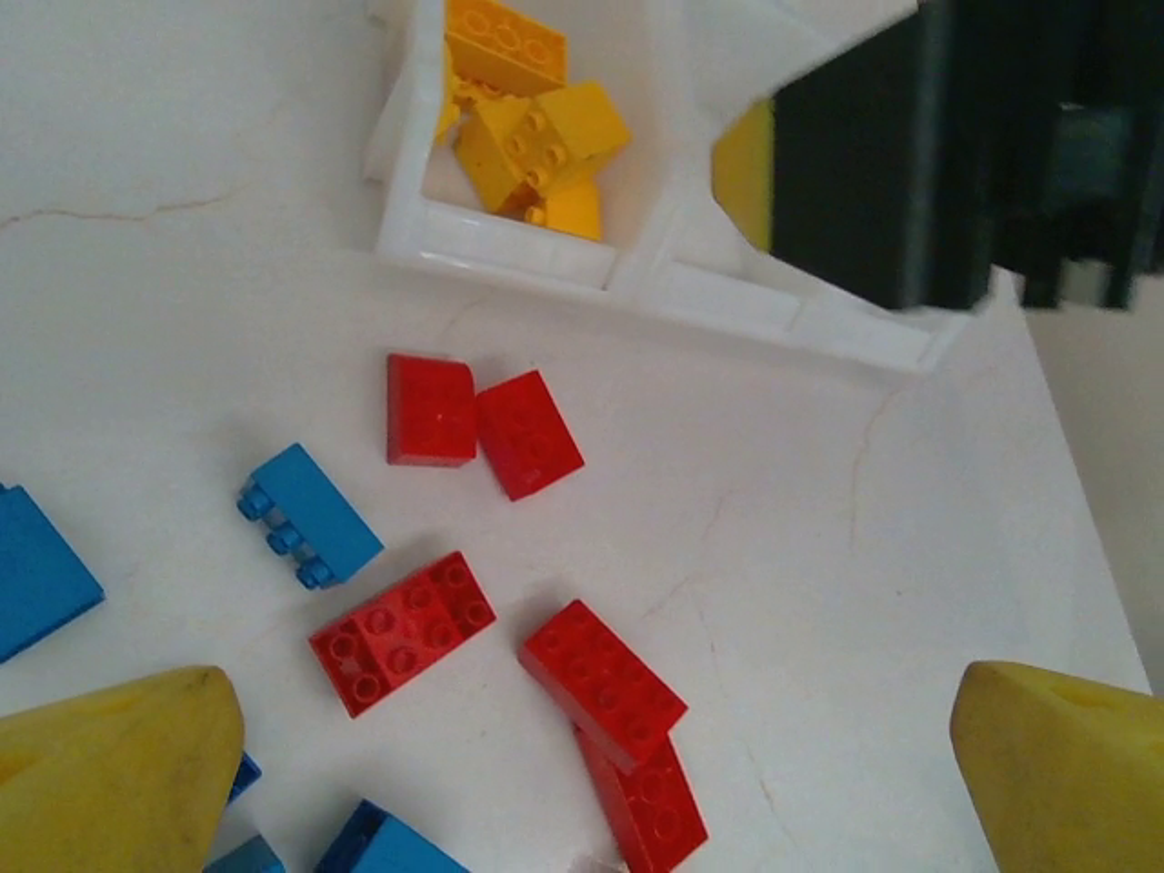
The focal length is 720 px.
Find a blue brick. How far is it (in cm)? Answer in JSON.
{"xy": [46, 582], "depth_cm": 19.8}
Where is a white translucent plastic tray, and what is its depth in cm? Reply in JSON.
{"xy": [681, 64], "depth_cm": 33.0}
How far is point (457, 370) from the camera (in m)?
0.300
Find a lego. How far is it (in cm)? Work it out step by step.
Position in the image: (288, 495)
Endpoints: (261, 467), (351, 574)
Apparent size = sqrt((351 - 261)^2 + (574 - 467)^2) = 140 px
Physical size: about 4.6 cm
Distance from the camera = focal length * physical size / apparent size = 720 * 4.6 / 140 = 23.7 cm
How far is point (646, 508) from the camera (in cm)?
35.4
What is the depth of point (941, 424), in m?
0.513
